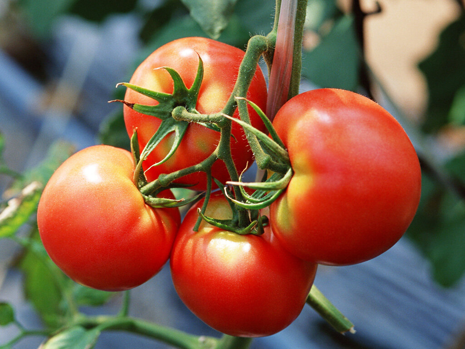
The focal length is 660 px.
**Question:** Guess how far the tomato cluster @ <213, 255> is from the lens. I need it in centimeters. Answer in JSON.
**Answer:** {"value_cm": 31.4}

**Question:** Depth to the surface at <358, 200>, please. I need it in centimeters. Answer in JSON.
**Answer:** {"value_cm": 27.3}

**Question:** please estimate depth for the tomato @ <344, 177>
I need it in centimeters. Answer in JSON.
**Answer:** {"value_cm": 27.3}

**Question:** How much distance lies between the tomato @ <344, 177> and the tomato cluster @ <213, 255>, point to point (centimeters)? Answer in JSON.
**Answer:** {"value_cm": 7.8}

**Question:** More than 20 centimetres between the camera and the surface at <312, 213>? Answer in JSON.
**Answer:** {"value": true}

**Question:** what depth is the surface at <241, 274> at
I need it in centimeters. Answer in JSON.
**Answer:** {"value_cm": 30.9}

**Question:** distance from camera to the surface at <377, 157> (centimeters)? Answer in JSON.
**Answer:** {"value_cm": 27.5}

